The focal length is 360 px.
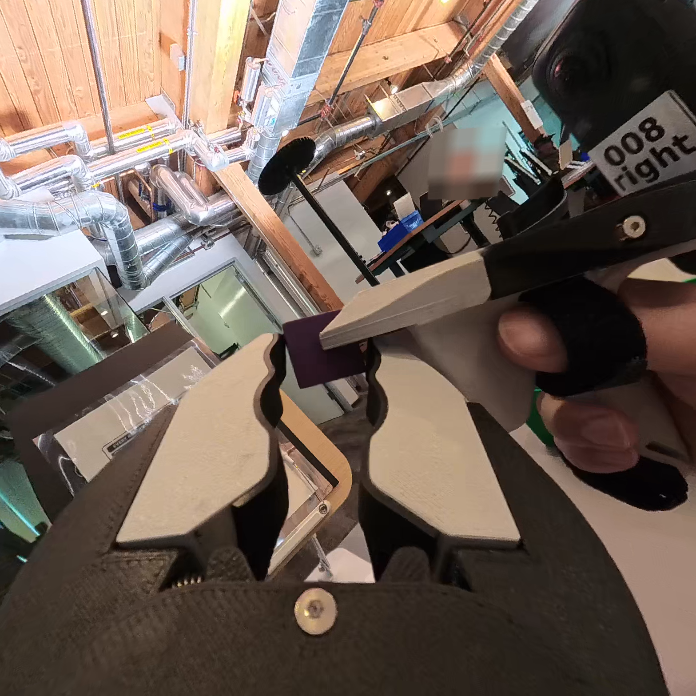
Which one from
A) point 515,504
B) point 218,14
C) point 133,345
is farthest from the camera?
point 218,14

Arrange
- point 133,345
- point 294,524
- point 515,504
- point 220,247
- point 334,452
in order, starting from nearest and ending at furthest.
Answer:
point 515,504 < point 294,524 < point 334,452 < point 133,345 < point 220,247

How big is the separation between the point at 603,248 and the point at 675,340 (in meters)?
0.035

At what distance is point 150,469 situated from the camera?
71mm

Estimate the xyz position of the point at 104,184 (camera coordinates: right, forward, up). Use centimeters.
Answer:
(-221.0, 315.2, 145.7)

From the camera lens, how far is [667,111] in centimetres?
14.0

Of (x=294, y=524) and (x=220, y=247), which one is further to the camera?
(x=220, y=247)

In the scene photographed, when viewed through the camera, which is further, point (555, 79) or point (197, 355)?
point (197, 355)

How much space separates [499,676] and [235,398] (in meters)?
0.074

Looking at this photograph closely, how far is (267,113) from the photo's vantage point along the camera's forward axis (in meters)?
2.730

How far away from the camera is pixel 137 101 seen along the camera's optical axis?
2928mm

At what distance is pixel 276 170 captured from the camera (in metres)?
2.008

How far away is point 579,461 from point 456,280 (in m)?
0.093

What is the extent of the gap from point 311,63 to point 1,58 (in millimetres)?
1902

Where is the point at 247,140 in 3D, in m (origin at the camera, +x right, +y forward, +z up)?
(-0.839, 2.944, 1.682)

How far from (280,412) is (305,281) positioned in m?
3.218

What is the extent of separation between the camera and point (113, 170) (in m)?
2.494

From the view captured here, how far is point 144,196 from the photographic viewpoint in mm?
3449

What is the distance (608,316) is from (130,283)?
3.721 m

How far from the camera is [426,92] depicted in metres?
5.152

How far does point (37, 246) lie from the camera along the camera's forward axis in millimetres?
2340

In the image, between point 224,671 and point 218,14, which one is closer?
point 224,671

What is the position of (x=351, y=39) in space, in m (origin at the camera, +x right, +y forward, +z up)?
(0.012, 4.165, 3.430)
